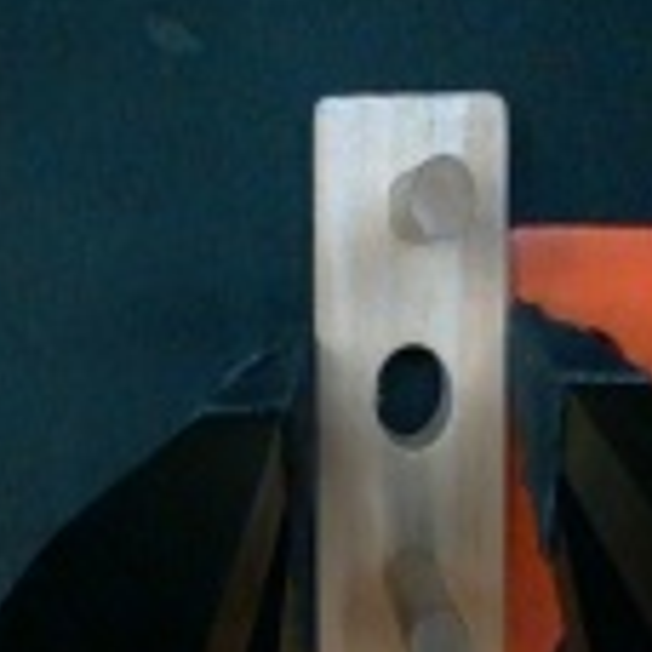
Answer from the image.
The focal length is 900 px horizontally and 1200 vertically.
1. The pale holed strip at (408,317) is how far from the camera?
0.147m
2. Point (265,25) nearer to the lens than point (168,574)? True or false?
false
3. Report the depth value at point (174,265).
0.154m
4. How far apart are the pale holed strip at (408,317) and point (25,500) in real space, point to point?
0.070m
5. Estimate depth: point (25,500).
0.156m
6. What's the depth of point (494,334) in this frame?
0.147m
